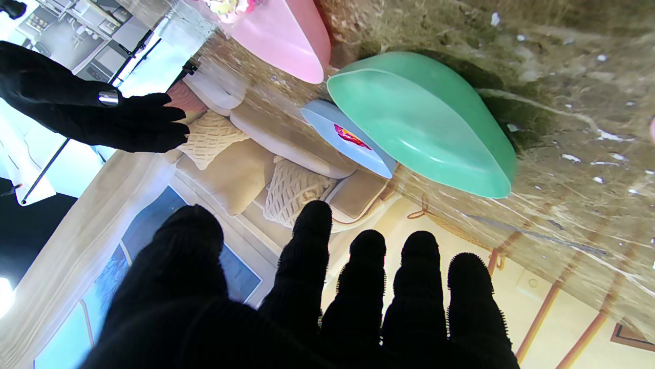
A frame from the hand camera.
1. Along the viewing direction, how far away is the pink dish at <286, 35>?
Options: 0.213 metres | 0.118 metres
0.213 metres
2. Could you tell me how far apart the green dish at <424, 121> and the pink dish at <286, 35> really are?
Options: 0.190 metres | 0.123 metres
0.123 metres
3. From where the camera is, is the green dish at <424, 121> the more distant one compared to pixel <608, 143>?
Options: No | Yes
Yes
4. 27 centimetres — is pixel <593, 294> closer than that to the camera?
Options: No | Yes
No
